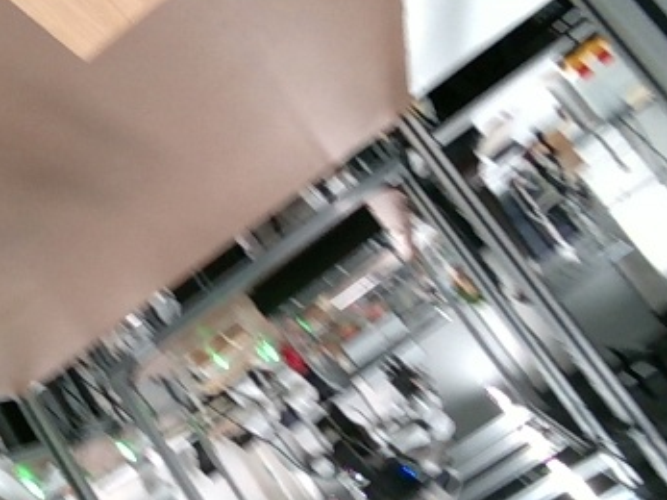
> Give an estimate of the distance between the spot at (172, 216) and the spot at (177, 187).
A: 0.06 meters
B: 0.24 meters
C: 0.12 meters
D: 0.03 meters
C
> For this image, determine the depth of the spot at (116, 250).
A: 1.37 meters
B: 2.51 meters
A
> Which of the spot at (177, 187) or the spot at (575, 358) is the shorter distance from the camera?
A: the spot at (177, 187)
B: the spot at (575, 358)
A
